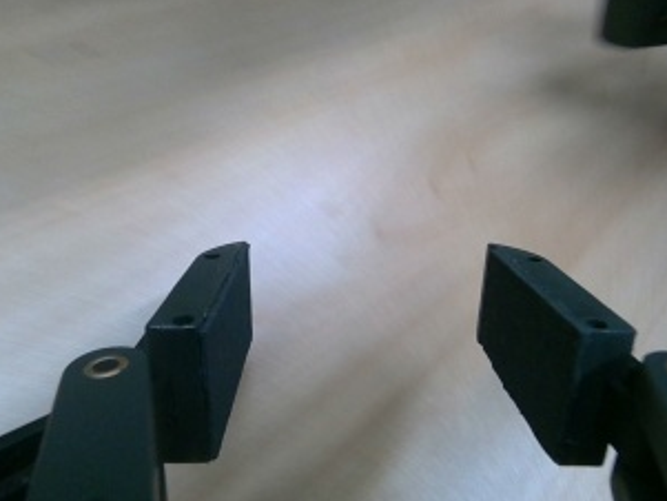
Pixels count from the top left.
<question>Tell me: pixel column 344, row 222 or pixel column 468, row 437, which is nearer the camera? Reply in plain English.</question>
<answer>Pixel column 468, row 437 is nearer.</answer>
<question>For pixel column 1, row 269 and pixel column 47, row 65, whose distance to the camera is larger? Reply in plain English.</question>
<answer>I think pixel column 47, row 65.</answer>
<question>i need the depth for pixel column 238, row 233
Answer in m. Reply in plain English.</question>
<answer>About 0.136 metres.</answer>
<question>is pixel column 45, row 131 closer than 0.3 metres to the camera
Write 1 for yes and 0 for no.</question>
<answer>1</answer>
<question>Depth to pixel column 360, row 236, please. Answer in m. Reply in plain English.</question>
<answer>Somewhere near 0.147 metres.</answer>
